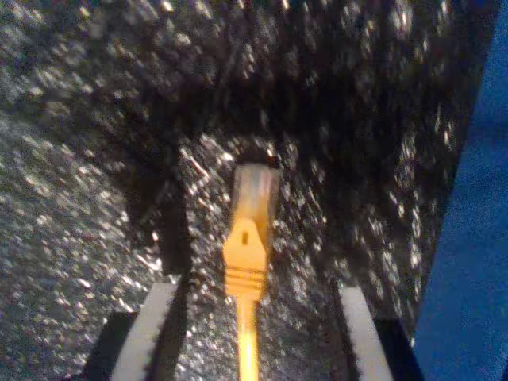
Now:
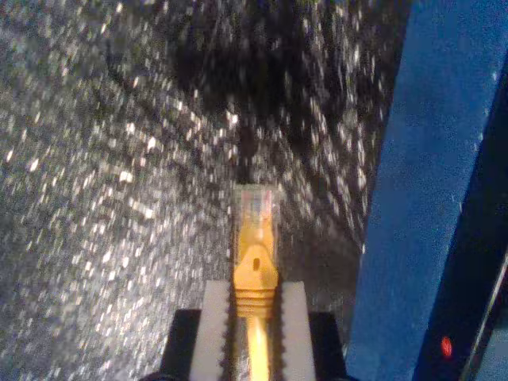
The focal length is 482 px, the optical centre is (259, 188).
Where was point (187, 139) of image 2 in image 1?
[192, 194]
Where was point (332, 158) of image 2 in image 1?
[377, 226]
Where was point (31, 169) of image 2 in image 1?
out of view
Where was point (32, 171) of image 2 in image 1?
out of view
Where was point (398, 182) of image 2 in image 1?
[463, 262]
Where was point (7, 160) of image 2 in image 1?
out of view
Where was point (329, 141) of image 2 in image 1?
[375, 206]
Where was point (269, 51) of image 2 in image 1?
[301, 88]
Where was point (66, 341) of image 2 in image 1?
out of view
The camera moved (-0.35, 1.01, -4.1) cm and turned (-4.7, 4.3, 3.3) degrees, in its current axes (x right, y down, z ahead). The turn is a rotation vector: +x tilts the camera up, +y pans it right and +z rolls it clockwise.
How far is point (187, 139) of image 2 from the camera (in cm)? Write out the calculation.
In image 1: (192, 194)
Lens distortion: small
Corrected for the turn = (192, 194) rotated by (4.7, -4.3, -3.3) degrees = (154, 159)
Parallax in x = 154 - 187 = -33 px
Pixels from centre = 154 - 259 = -105 px
Depth = (focal length * move right - pixels from centre * move ahead) / parallax = (482 * (-0.35) - (-105) * (-4.1)) / (-33) = (-168.7 - 430.5) / (-33) = -599.2 / (-33) = 18.2 cm
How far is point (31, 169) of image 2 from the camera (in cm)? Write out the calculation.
In image 1: out of view, so can't triangulate
Estimated depth ≈ 17.3 cm
